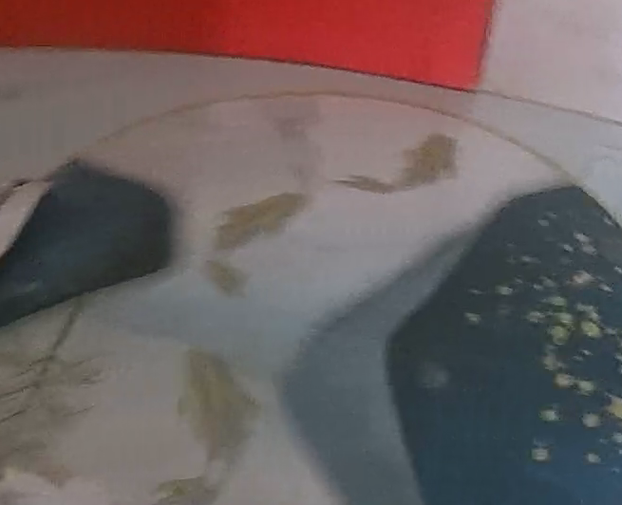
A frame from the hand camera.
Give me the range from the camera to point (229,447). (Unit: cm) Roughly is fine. The depth is 18 cm.
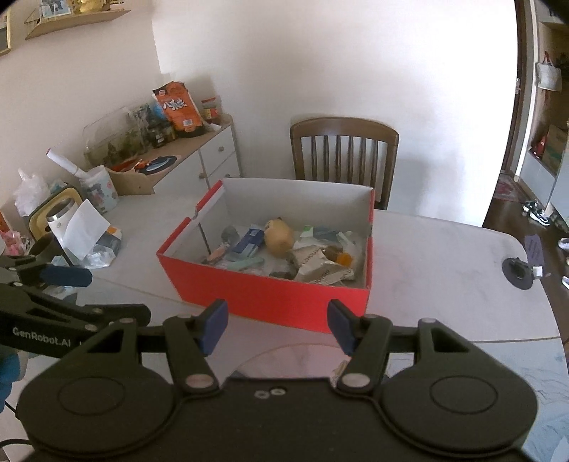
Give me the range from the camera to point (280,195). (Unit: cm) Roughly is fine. The depth is 46 cm.
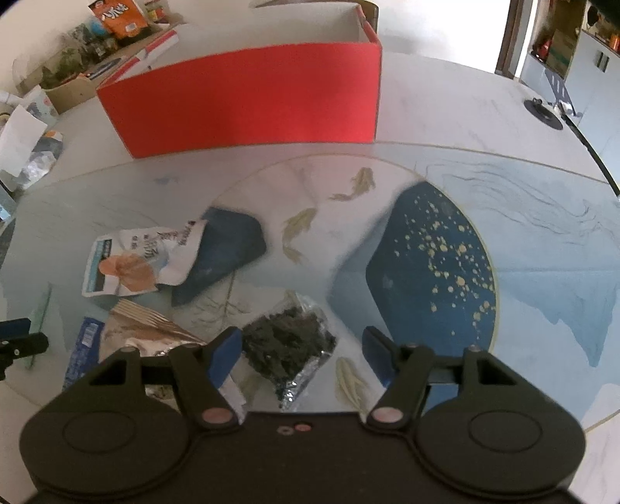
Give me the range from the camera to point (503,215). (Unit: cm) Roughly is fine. The depth is 21 cm.
